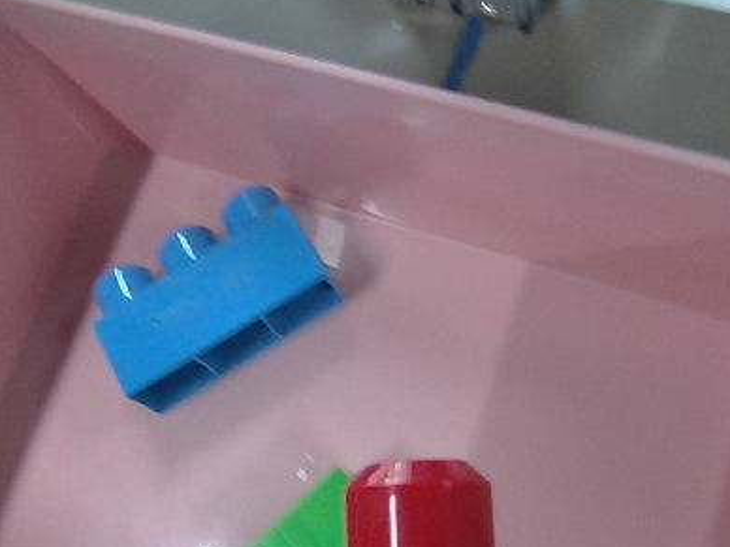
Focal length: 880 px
(1) Hooking the blue block seen at (232, 294) and towing it rightward across the picture would take it which way, toward the centre or away from the centre?
Solution: toward the centre
(2) Is a leftward sweep from the image centre the one that risks meeting the box seen at (599, 316)?
Solution: no
